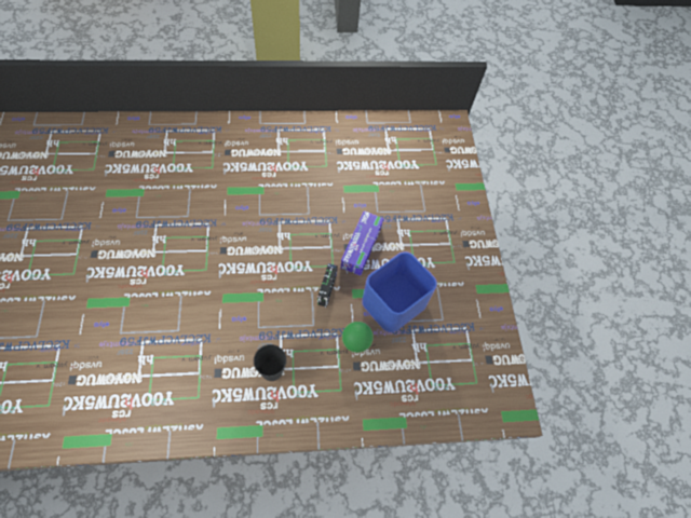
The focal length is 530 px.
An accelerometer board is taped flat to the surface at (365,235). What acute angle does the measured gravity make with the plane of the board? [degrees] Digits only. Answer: 90
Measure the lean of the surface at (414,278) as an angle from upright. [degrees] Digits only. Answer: 1
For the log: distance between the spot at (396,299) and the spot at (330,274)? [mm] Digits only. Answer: 165
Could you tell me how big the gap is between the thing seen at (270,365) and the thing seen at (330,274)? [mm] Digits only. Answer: 146
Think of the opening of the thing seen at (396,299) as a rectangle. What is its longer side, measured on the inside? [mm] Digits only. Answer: 121
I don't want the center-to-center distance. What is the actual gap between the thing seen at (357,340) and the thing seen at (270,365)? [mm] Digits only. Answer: 129
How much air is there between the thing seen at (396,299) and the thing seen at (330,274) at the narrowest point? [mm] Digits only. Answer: 73
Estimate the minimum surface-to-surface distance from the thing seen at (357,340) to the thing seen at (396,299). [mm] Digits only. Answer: 34
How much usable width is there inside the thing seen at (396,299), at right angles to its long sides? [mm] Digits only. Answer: 104
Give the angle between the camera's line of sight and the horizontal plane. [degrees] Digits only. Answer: 62
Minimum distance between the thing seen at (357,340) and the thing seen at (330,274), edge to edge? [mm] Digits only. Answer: 71
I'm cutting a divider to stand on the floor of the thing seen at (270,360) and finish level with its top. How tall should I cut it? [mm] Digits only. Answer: 71
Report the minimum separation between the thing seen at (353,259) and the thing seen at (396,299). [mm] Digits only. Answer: 44
